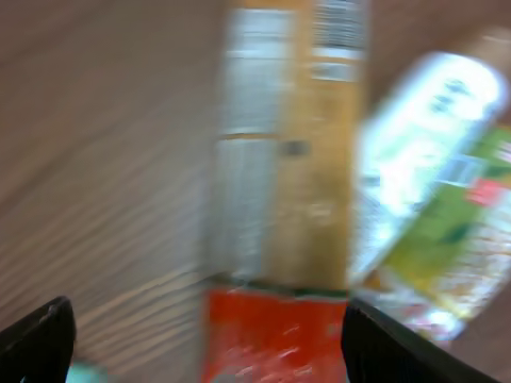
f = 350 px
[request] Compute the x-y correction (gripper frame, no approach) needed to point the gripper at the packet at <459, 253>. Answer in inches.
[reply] 5.7 to the right; 1.8 down
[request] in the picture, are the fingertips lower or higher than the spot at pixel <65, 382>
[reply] higher
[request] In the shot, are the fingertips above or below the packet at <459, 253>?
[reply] below
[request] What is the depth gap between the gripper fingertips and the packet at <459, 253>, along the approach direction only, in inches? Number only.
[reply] 3.7
